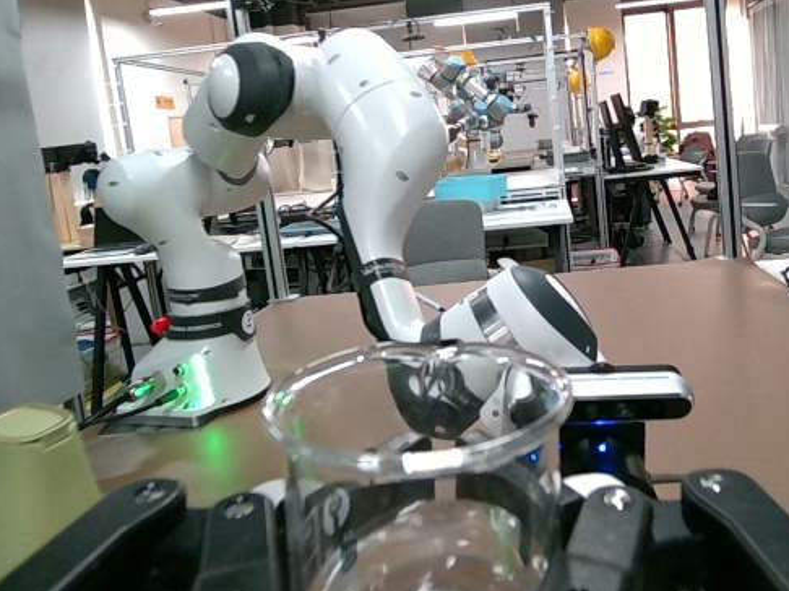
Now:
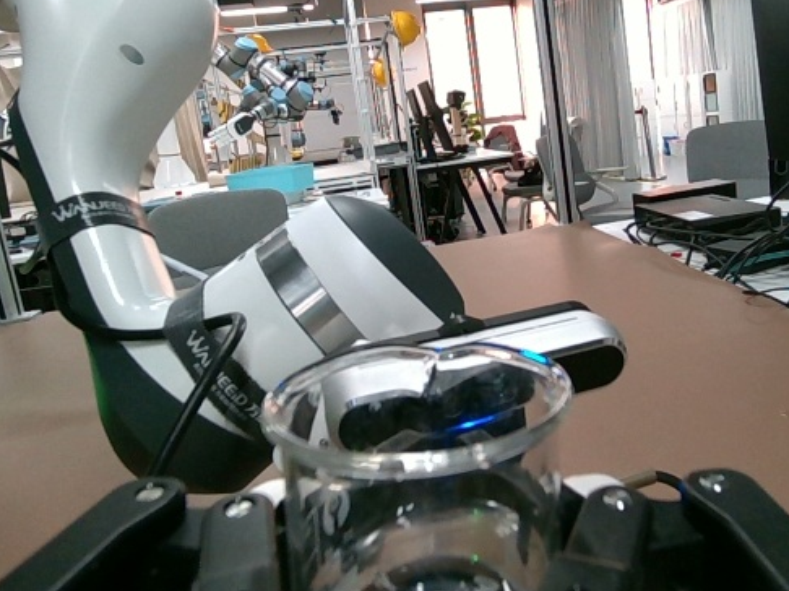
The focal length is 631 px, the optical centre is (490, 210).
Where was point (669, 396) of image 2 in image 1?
[770, 433]
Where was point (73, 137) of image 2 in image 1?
[369, 227]
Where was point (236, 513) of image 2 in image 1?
on the gripper
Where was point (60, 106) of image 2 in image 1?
[363, 209]
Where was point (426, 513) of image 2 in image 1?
moved
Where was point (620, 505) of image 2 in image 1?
on the gripper
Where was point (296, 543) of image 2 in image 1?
on the gripper
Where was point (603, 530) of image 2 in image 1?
on the gripper
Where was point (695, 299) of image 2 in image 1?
out of view
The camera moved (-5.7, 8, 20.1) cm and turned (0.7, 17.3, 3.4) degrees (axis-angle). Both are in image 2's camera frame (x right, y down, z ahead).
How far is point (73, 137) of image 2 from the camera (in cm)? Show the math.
Same point in image 1: (369, 227)
Lens distortion: small
Without the rotation = (369, 227) rotated by (-0.7, -17.3, -3.4) degrees = (154, 251)
Disparity in y = 251 - 137 = 114 px
Pixels from centre = 251 - 210 = 41 px
Depth = (focal length · move down - pixels from centre · move ahead) / disparity = (631 · 8 - 41 · 20.1) / 114 = (5048 - 824.1) / 114 = 4223.9 / 114 = 37.1 cm
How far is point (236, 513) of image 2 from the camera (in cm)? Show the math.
Same point in image 1: it moves with the camera, so can't triangulate
Estimated depth ≈ 10.7 cm
